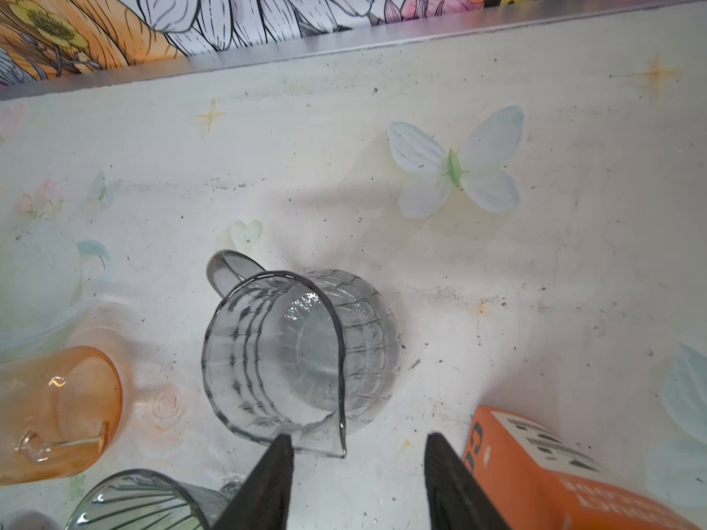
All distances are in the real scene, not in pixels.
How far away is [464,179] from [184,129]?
29.3 centimetres

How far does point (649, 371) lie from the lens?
17.6 centimetres

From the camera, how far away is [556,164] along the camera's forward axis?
0.218 m

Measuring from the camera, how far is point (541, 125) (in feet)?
0.746

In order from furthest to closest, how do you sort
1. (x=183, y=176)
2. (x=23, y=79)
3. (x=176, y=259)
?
1. (x=23, y=79)
2. (x=183, y=176)
3. (x=176, y=259)

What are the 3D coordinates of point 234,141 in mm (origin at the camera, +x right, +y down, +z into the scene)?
(-119, -115, 306)

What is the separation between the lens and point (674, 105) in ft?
0.677

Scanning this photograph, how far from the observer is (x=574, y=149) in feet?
0.713

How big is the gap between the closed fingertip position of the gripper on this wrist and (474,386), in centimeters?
13.8

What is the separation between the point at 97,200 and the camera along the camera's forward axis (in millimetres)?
341

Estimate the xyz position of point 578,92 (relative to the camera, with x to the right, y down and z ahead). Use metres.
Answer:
(0.169, -0.120, 0.225)

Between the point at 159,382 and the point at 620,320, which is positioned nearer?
the point at 620,320

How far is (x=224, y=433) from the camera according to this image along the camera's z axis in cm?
24.1

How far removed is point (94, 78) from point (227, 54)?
7.80 inches

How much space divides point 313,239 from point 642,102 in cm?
25.9

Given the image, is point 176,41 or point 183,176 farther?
point 176,41

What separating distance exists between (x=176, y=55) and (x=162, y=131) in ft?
0.368

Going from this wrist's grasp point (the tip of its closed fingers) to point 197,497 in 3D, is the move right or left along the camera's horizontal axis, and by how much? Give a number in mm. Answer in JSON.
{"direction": "left", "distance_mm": 86}

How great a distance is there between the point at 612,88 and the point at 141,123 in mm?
448

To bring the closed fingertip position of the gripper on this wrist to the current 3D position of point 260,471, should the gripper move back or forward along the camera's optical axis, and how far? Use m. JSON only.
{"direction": "back", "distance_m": 0.020}

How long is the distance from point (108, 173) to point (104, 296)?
0.134 metres

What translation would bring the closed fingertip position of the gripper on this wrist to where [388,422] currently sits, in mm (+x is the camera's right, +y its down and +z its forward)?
(25, 52, 118)

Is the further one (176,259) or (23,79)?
(23,79)

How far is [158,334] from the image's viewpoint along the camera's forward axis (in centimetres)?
28.0

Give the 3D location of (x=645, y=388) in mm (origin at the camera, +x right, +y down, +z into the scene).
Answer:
(180, 71, 175)

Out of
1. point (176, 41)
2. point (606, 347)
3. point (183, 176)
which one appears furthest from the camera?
point (176, 41)

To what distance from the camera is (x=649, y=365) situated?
177mm
